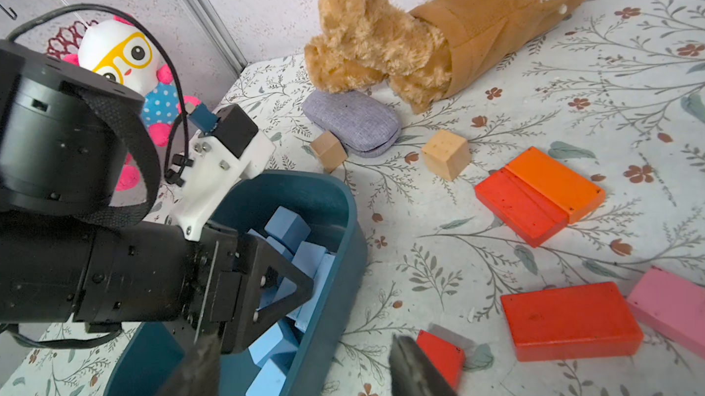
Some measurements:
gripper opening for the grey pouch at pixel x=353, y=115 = 62 mm
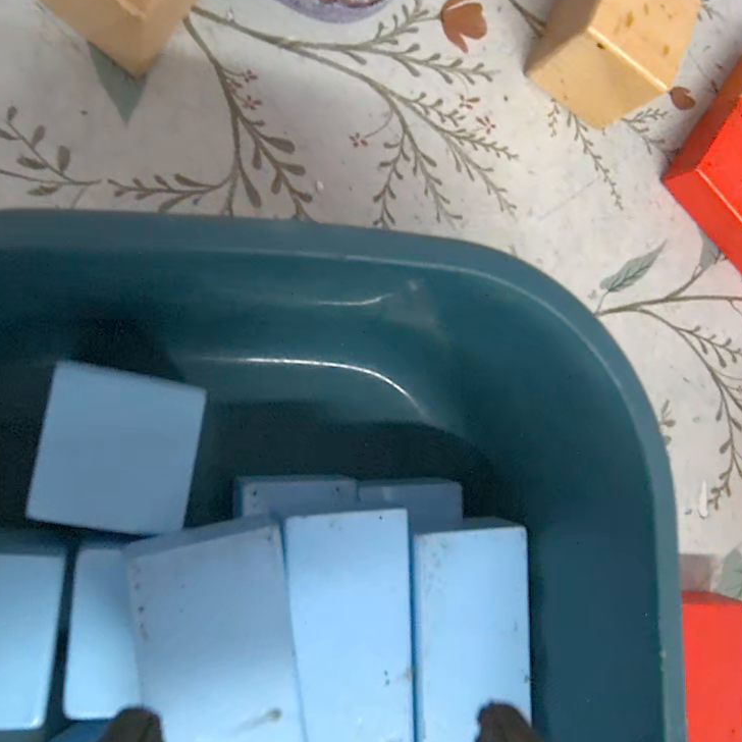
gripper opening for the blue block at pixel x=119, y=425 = 29 mm
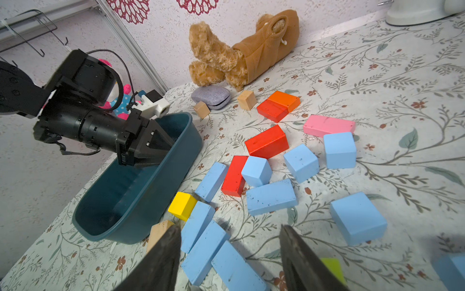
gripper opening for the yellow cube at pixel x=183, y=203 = 33 mm
